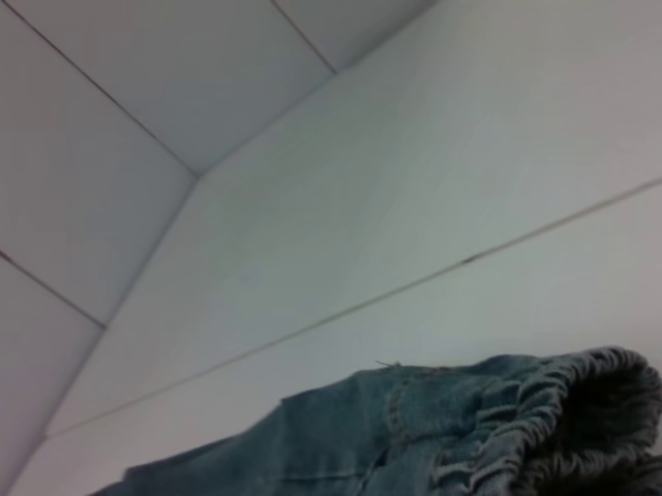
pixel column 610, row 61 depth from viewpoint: 465 mm
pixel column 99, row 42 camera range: 1036 mm
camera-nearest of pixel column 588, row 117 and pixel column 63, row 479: Pixel column 588, row 117
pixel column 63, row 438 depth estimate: 788 mm
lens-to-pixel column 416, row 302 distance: 438 mm
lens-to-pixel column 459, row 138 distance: 556 mm
